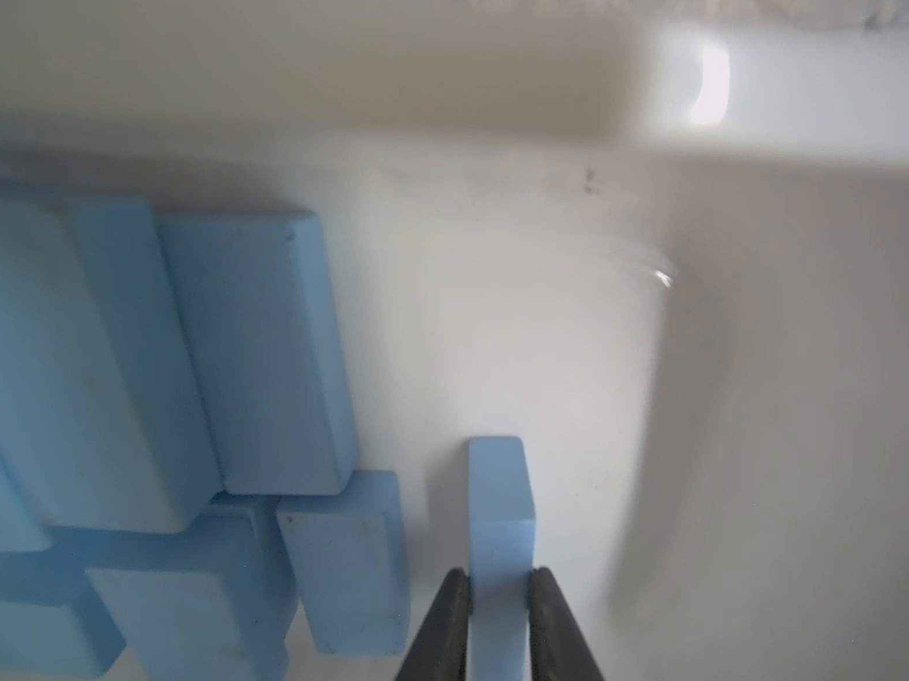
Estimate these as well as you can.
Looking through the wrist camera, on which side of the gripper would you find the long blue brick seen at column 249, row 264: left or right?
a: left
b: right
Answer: a: left
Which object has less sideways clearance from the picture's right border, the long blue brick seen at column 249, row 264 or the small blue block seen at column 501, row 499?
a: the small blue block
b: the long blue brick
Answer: a: the small blue block
